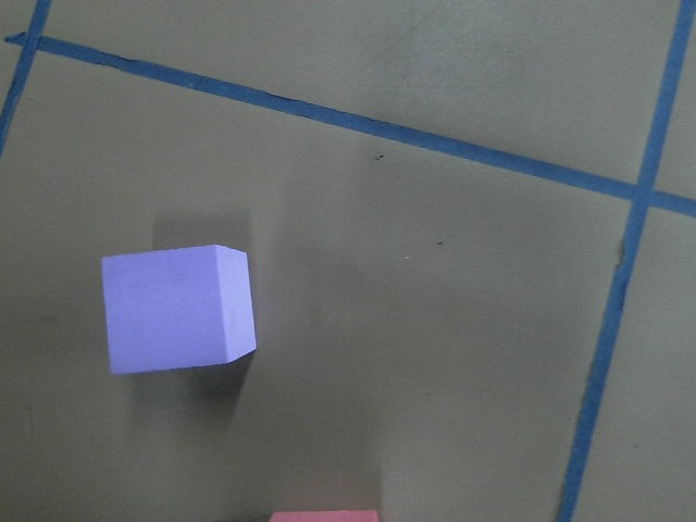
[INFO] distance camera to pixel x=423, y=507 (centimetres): 29.6
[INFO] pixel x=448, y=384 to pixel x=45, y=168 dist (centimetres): 28.8
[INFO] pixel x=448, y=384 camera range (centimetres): 30.0
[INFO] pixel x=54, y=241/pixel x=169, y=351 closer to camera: pixel x=169, y=351
